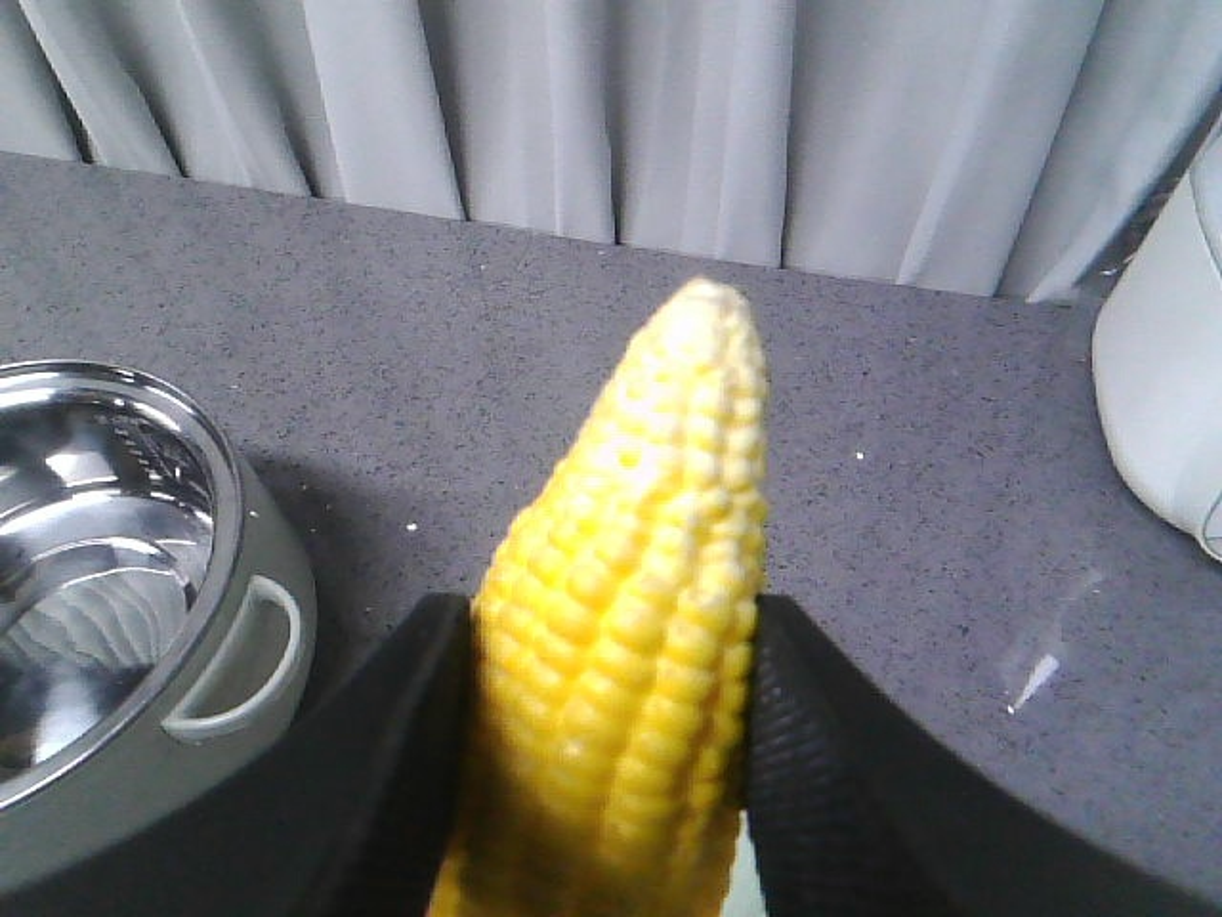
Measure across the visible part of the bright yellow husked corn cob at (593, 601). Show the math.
Actual span ≈ 3.3 cm
Edges: (482, 585), (752, 624)
Span in pixels = sqrt((752 - 482)^2 + (624 - 585)^2) = 273 px
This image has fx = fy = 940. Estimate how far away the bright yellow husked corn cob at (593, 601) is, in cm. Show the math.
Depth = focal length * actual span / span in pixels = 940 * 3.3 / 273 = 11.4 cm
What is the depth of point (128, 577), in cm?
52.3
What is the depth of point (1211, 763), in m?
0.476
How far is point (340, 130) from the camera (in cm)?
70.4
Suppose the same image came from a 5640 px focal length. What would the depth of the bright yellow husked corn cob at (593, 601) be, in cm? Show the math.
Depth = focal length * actual span / span in pixels = 5640 * 3.3 / 273 = 68.2 cm
